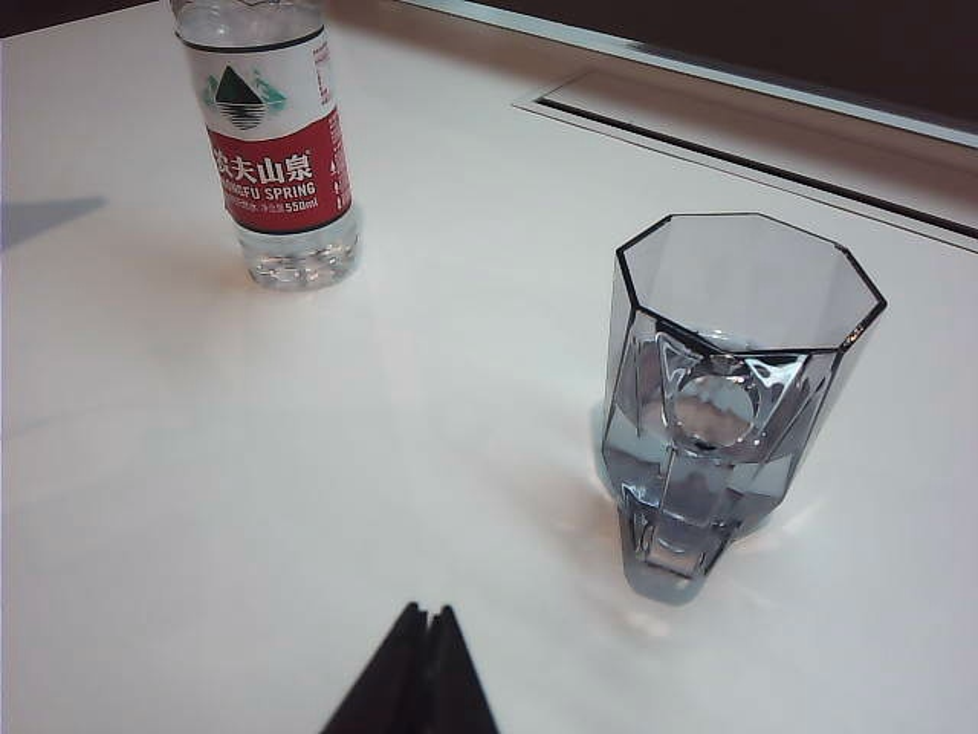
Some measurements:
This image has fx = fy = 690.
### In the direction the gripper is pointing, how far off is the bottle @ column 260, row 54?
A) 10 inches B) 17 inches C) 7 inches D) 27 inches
A) 10 inches

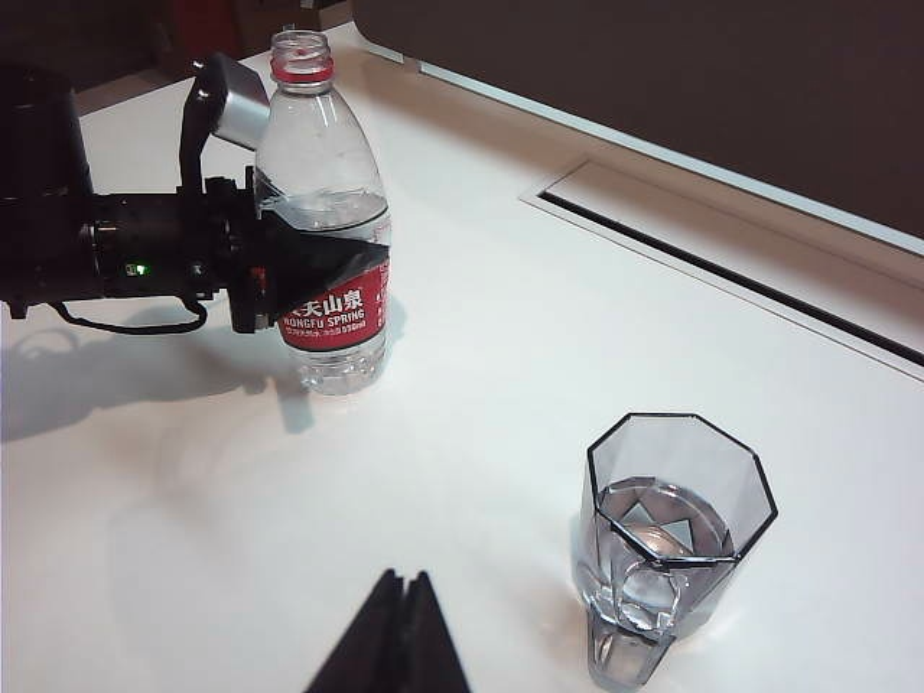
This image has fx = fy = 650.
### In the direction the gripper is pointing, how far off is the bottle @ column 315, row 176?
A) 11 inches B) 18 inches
A) 11 inches

